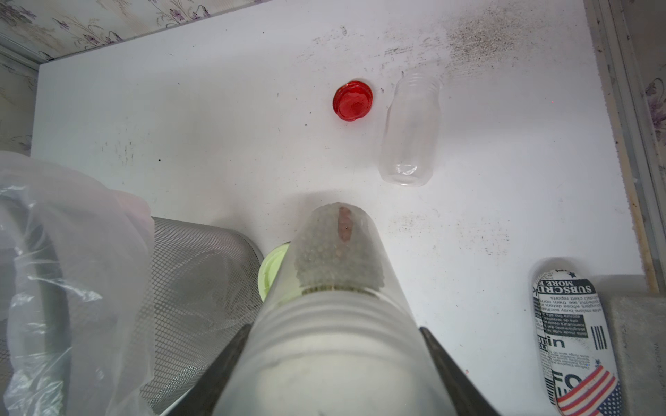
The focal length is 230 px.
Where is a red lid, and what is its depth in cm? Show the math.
Location: (352, 98)
Opposite edges: (333, 108), (372, 93)
Size in the image = sqrt((372 - 333)**2 + (108 - 93)**2) = 42 px
Physical size ~ 6.6 cm
Depth = focal length * physical size / size in the image = 230 * 6.6 / 42 = 36.1 cm
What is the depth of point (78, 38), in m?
0.542
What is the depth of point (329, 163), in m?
0.390
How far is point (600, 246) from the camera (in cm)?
30.2
